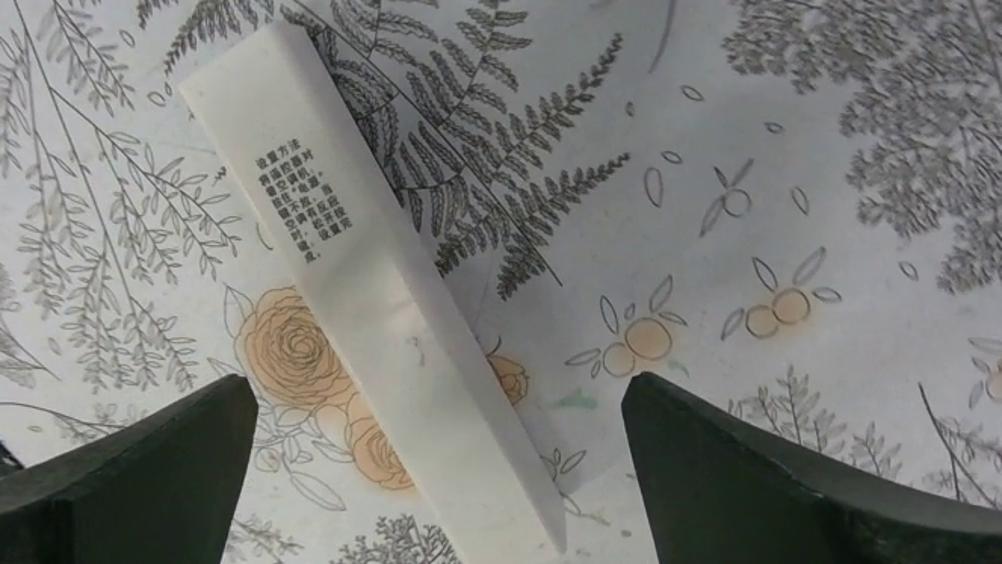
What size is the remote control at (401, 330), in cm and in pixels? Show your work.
Physical span ≈ 14.8 cm
Endpoints: (234, 48), (538, 561)
Apparent span = √((538 − 234)² + (561 − 48)²) = 596 px
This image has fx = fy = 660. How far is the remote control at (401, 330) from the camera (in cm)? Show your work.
Distance from the camera = focal length × physical span / apparent span = 660 × 14.8 / 596 = 16.4 cm
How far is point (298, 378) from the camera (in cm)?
19.8
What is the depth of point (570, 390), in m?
0.185
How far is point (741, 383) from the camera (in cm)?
17.7
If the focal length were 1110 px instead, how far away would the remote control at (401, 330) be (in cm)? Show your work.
Distance from the camera = focal length × physical span / apparent span = 1110 × 14.8 / 596 = 27.6 cm
